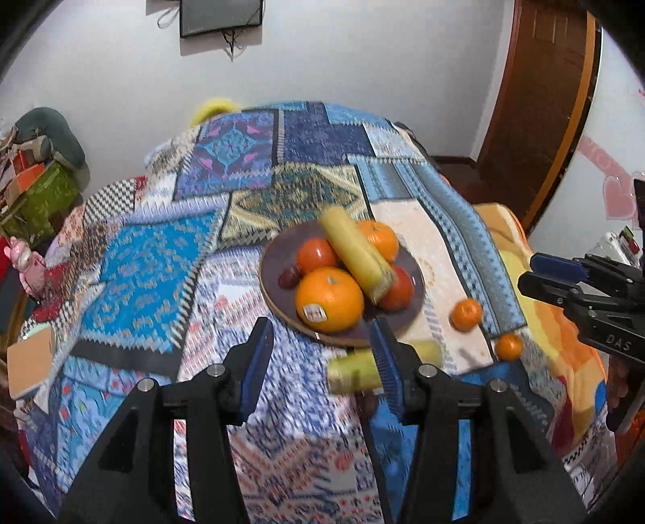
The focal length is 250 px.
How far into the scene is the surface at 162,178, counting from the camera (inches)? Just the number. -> 15.9
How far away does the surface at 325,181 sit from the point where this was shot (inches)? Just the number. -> 16.6
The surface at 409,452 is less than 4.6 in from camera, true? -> No
